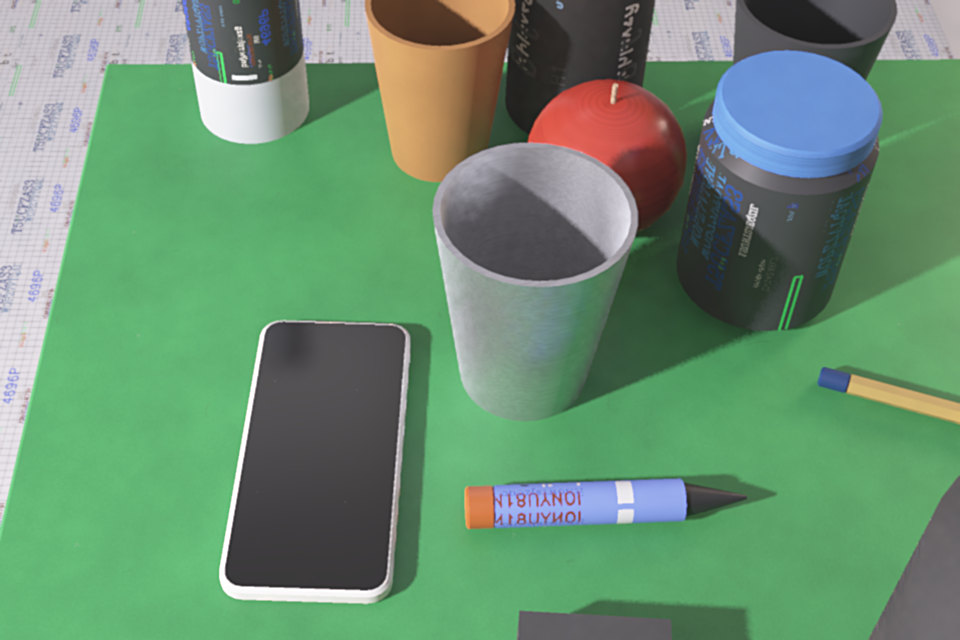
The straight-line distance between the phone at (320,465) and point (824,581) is 21.8 cm.
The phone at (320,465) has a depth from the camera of 57.4 cm.
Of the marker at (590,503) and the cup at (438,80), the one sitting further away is the cup.
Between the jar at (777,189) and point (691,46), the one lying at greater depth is point (691,46).
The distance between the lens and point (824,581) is 55.1 cm.
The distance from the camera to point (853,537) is 56.6 cm.
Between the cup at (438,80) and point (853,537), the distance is 28.6 cm.
